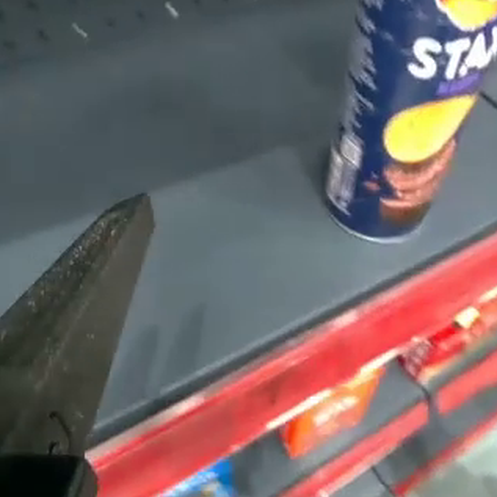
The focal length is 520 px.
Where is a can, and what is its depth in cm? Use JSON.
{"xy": [433, 11], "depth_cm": 19.6}
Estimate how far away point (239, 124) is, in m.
0.35
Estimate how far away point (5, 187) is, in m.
0.30
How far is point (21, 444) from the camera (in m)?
0.07
